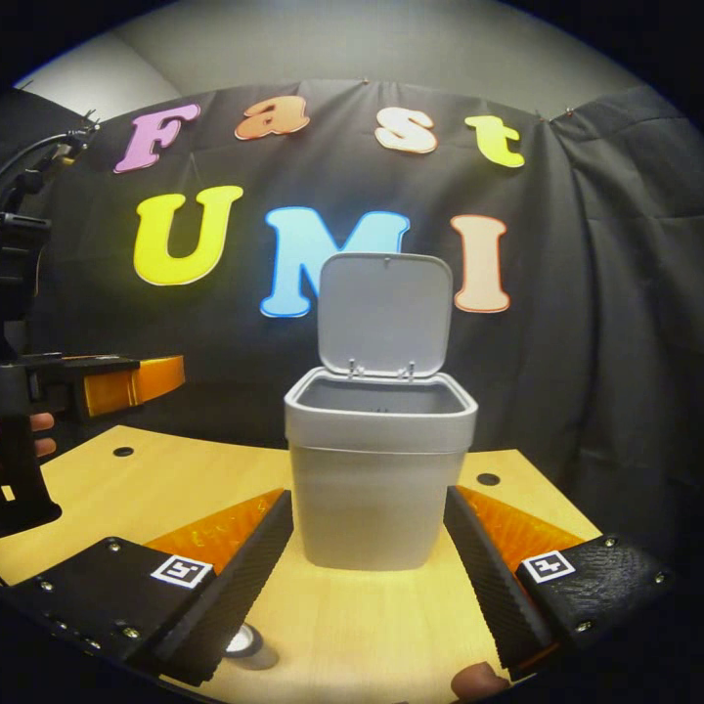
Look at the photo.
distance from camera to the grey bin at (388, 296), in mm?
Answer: 441
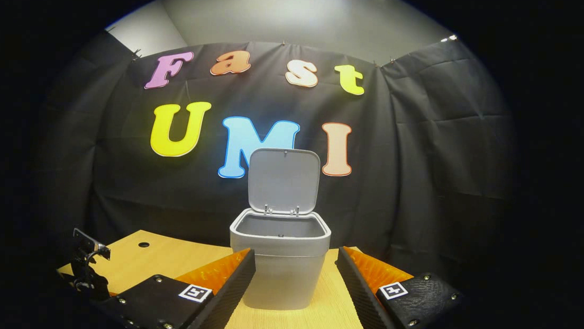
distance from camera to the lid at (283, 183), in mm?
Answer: 464
